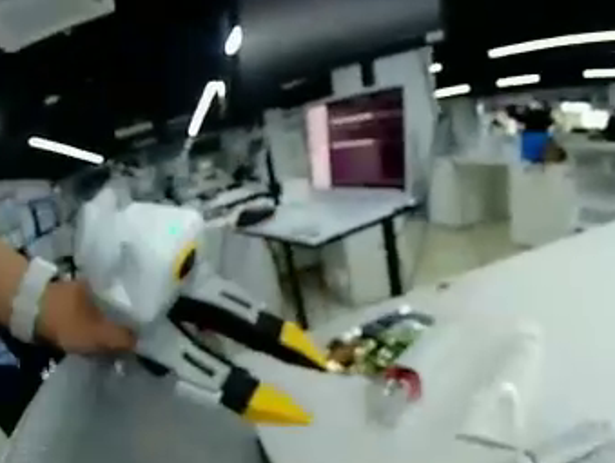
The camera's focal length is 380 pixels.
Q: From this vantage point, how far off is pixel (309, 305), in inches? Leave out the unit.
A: 85.8
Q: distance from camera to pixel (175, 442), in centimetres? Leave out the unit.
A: 36.2
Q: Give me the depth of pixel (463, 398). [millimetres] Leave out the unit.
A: 338
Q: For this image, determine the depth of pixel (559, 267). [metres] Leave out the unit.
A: 0.612
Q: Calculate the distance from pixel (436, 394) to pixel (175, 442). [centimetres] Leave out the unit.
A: 29.3
